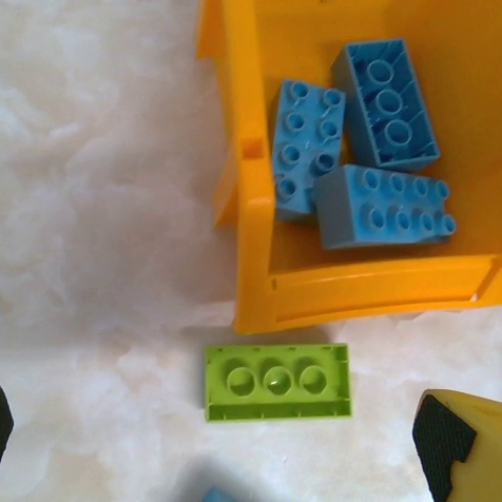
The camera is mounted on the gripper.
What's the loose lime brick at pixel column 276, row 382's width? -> 1.2 inches
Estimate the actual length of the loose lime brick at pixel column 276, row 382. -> 2.5 inches
